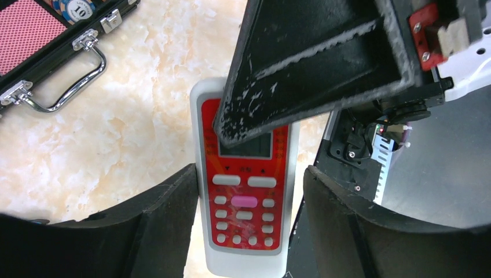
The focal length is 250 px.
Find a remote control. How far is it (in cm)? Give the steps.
Location: (246, 172)
Edges: (198, 181), (294, 174)
Span in the image = √((294 - 198)² + (181 - 174)²) = 96 px
Real span ≈ 5.2 cm
Distance from the camera = focal length × real span / span in the image = 250 × 5.2 / 96 = 13.5 cm
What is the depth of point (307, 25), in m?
0.09
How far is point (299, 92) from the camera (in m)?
0.10
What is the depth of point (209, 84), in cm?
11.9
